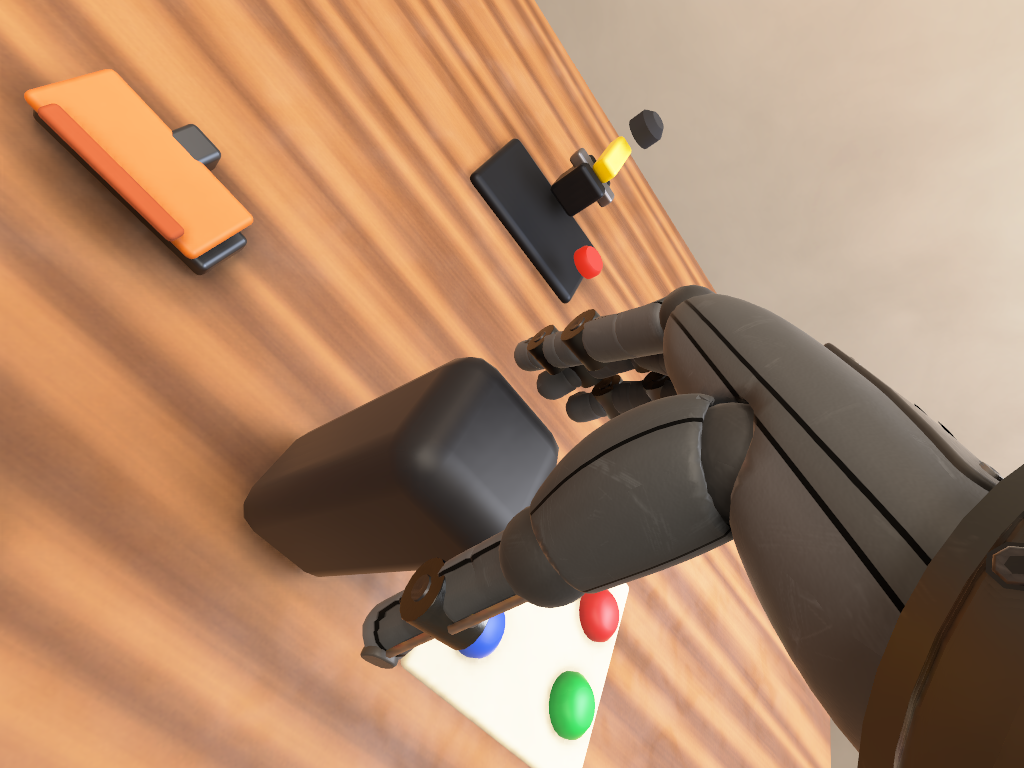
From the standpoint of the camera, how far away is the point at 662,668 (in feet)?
1.315

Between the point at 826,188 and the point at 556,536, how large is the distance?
1.133 m

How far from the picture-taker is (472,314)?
0.364 m

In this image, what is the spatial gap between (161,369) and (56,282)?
48mm

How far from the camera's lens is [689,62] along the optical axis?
0.933m

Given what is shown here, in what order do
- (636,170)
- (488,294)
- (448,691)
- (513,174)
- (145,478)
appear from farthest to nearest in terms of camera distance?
1. (636,170)
2. (513,174)
3. (488,294)
4. (448,691)
5. (145,478)

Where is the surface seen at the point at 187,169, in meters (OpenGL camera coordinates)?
(-0.141, 0.093, -0.226)

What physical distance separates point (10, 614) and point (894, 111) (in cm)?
118.4

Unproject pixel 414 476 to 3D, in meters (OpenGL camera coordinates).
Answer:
(-0.026, -0.024, -0.138)

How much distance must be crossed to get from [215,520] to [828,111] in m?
1.093

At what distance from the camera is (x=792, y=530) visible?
0.062 metres

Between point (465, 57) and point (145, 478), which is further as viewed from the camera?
point (465, 57)

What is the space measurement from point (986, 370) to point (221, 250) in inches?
54.84

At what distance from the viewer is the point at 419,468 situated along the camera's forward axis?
0.453 feet

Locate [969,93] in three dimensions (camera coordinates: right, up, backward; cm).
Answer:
(71.6, 45.5, -81.8)

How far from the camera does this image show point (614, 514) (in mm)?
80

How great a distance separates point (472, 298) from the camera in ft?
1.208

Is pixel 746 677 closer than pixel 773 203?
Yes

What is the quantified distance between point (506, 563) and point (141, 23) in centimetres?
32.2

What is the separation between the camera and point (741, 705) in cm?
46.4

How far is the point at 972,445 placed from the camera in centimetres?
119.7

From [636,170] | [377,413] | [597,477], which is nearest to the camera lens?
[597,477]
